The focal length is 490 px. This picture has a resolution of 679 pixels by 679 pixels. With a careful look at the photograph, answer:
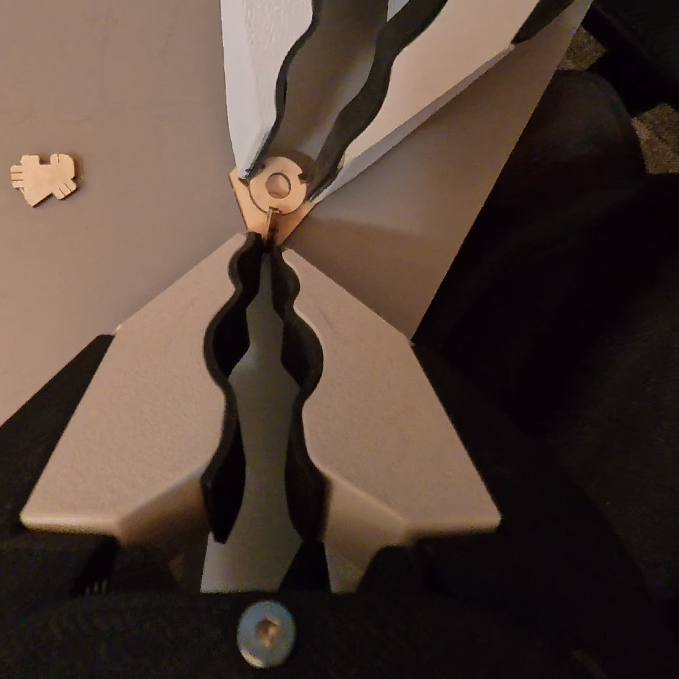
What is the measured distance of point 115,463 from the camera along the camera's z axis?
0.230ft

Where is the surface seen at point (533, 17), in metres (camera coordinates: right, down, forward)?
(0.040, -0.069, 0.105)

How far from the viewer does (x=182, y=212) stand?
143 millimetres

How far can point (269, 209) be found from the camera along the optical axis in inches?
5.76

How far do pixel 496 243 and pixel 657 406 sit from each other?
3.18 inches

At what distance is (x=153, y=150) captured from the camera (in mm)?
138

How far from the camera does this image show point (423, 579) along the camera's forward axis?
0.065 meters

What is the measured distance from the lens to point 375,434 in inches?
3.15

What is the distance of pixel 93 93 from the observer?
5.14 inches

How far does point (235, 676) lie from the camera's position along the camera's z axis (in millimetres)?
49

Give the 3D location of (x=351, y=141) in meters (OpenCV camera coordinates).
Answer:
(0.002, -0.051, 0.122)

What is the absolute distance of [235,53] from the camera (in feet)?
0.350

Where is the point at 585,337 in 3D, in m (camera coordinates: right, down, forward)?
(0.077, -0.002, 0.173)
